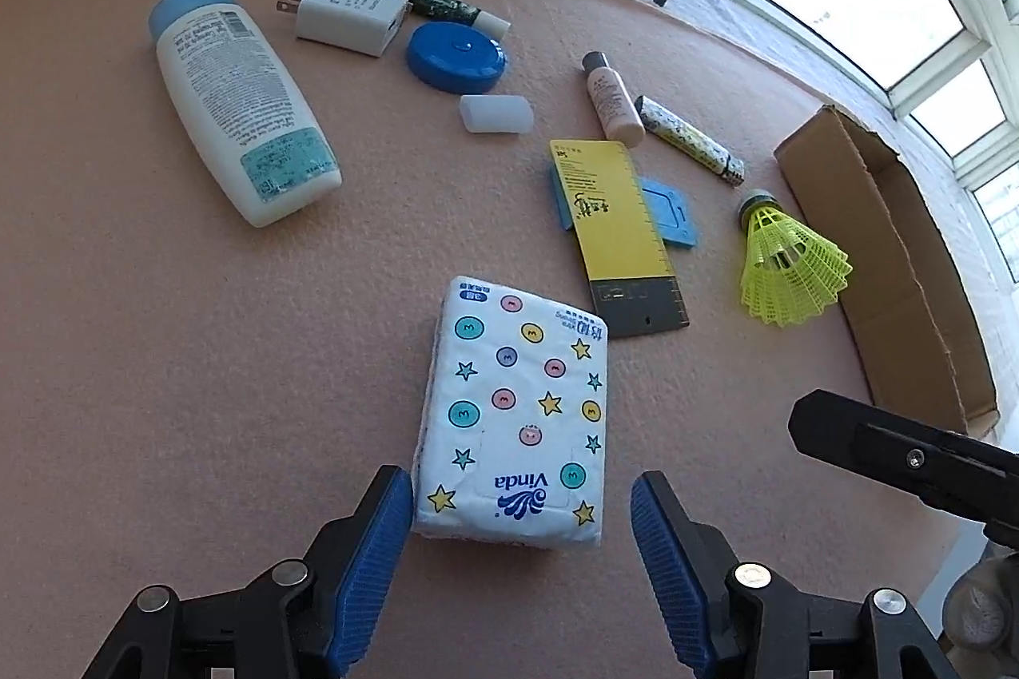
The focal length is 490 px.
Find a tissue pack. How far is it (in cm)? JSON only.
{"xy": [517, 418], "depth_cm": 13.2}
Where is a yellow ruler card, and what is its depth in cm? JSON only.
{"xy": [621, 235], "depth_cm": 20.8}
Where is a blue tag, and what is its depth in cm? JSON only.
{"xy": [669, 211], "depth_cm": 23.3}
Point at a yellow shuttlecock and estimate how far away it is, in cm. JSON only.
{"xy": [789, 263], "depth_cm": 21.4}
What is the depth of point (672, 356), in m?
0.20
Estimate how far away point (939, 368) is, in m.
0.22
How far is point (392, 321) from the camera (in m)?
0.16
